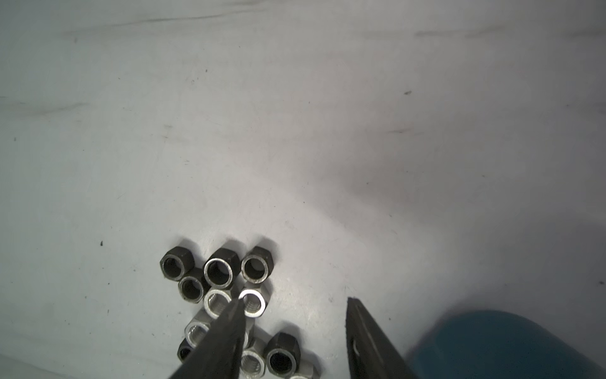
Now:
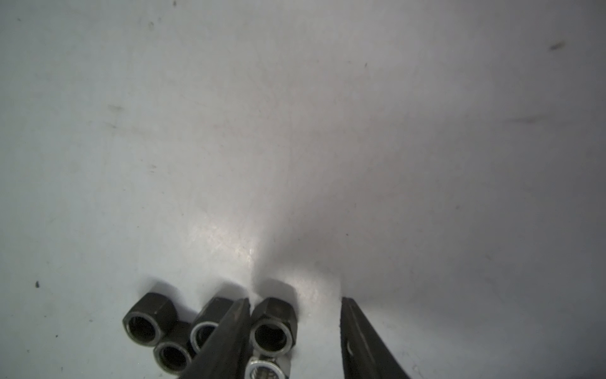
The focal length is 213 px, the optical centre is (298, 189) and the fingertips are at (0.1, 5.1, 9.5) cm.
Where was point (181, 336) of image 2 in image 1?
[197, 272]
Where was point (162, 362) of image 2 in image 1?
[183, 292]
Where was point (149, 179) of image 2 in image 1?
[184, 169]
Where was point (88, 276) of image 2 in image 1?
[137, 236]
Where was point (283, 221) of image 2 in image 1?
[265, 194]
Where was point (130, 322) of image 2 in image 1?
[165, 262]
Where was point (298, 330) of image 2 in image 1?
[274, 269]
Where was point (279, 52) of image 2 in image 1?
[262, 96]
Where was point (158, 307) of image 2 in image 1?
[183, 253]
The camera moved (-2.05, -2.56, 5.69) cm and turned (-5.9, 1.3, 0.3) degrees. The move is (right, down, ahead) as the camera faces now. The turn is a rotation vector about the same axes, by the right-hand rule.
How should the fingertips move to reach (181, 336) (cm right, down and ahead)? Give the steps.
Same point in image 1: (197, 272)
Lens distortion: small
With the camera's turn undone = (197, 272) rotated by (5.9, -1.3, -0.3) degrees = (195, 249)
Shift in y = 249 - 336 = -87 px
Pixels from centre = 249 - 189 = 60 px
Depth = (focal length * move down - pixels from centre * move ahead) / shift = (213 * (-2.56) - 60 * 5.69) / (-87) = (-545.28 - 341.4) / (-87) = -886.68 / (-87) = 10.2 cm
Right of the camera ≈ -5.6 cm
Down from the camera ≈ 6.6 cm
From the fingertips = (right, down, depth) - fingertips = (-5.6, 6.6, 10.2) - (0.1, 5.1, 9.5) = (-5.7, 1.5, 0.7) cm
If I closed now, would that point be between the fingertips? no
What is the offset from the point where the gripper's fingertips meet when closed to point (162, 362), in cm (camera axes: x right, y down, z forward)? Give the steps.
Same point in image 1: (183, 292)
Lens distortion: small
With the camera's turn undone = (183, 292) rotated by (5.9, -1.3, -0.3) degrees = (182, 268)
Shift in y = 268 - 362 = -94 px
Pixels from centre = 268 - 189 = 79 px
Depth = (focal length * move down - pixels from centre * move ahead) / shift = (213 * (-2.56) - 79 * 5.69) / (-94) = (-545.28 - 449.51) / (-94) = -994.79 / (-94) = 10.6 cm
Right of the camera ≈ -6.8 cm
Down from the camera ≈ 8.1 cm
From the fingertips = (right, down, depth) - fingertips = (-6.8, 8.1, 10.6) - (0.1, 5.1, 9.5) = (-6.9, 3.0, 1.1) cm
If I closed now, would that point be between the fingertips? no
